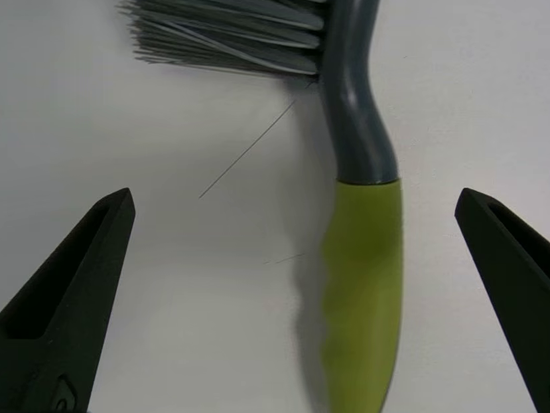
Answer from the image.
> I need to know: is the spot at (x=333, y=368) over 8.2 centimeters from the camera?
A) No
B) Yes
B)
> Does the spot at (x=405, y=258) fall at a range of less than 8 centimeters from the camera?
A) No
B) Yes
A)
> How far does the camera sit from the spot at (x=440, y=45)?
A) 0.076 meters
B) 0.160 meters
B)
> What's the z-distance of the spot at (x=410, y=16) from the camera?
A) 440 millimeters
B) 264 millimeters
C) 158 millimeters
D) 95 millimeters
C)
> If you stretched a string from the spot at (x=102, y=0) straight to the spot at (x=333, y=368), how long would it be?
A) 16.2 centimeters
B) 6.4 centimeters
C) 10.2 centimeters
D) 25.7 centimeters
A)
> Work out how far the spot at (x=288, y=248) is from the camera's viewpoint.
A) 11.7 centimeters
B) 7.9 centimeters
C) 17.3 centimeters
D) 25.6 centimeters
C)
